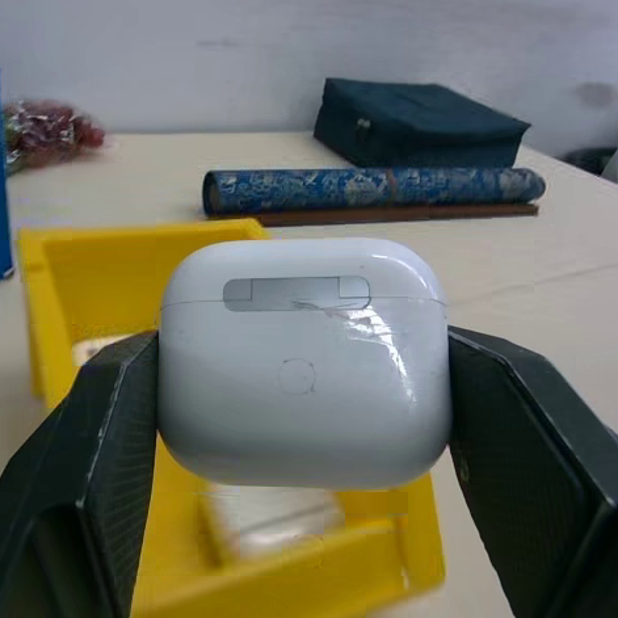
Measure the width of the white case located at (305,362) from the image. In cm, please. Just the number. 5.0
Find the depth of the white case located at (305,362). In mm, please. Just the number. 88
